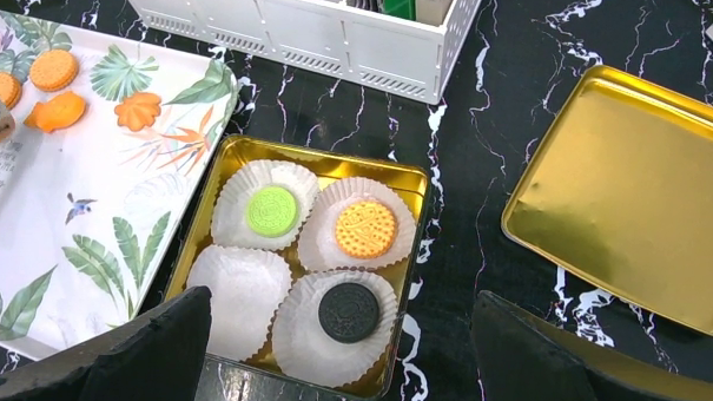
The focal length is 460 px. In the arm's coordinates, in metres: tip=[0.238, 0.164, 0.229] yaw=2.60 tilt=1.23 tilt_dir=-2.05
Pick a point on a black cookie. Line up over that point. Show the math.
Black cookie: at (350, 310)
Going straight down, the gripper lands at: (383, 360)
Gap right in the image ~ -0.024 m
Gap up in the image ~ 0.038 m
Image right, in the arm's axes = (cos(yaw), sin(yaw)) = (cos(2.60), sin(2.60)) = (-0.857, 0.516)
Image up, in the arm's axes = (-sin(yaw), cos(yaw)) = (-0.516, -0.857)
Move = gap right * image right + gap up * image up = -0.024 * (-0.857, 0.516) + 0.038 * (-0.516, -0.857) = (0.001, -0.045) m
Target = tip + move = (0.238, 0.164) + (0.001, -0.045) = (0.239, 0.119) m
Length of the move = sqrt(0.001**2 + (-0.045)**2) = 0.045 m
Lined up already (within 0.02 m)? 0.045 >= 0.02, so no
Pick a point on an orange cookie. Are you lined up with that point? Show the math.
Orange cookie: at (365, 225)
Going straight down, the gripper lands at: (383, 360)
Gap right in the image ~ -0.011 m
Gap up in the image ~ 0.105 m
Image right, in the arm's axes = (cos(yaw), sin(yaw)) = (cos(2.60), sin(2.60)) = (-0.857, 0.516)
Image up, in the arm's axes = (-sin(yaw), cos(yaw)) = (-0.516, -0.857)
Move = gap right * image right + gap up * image up = -0.011 * (-0.857, 0.516) + 0.105 * (-0.516, -0.857) = (-0.045, -0.096) m
Target = tip + move = (0.238, 0.164) + (-0.045, -0.096) = (0.193, 0.068) m
Length of the move = sqrt((-0.045)**2 + (-0.096)**2) = 0.106 m
Lined up (within 0.02 m)? 0.106 >= 0.02, so no
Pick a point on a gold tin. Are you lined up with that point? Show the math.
Gold tin: at (612, 201)
Going straight down, the gripper lands at: (383, 360)
Gap right in the image ~ 0.183 m
Gap up in the image ~ 0.122 m
Image right, in the arm's axes = (cos(yaw), sin(yaw)) = (cos(2.60), sin(2.60)) = (-0.857, 0.516)
Image up, in the arm's axes = (-sin(yaw), cos(yaw)) = (-0.516, -0.857)
Move = gap right * image right + gap up * image up = 0.183 * (-0.857, 0.516) + 0.122 * (-0.516, -0.857) = (-0.220, -0.010) m
Target = tip + move = (0.238, 0.164) + (-0.220, -0.010) = (0.018, 0.154) m
Length of the move = sqrt((-0.220)**2 + (-0.010)**2) = 0.220 m
Lined up (within 0.02 m)? 0.220 >= 0.02, so no
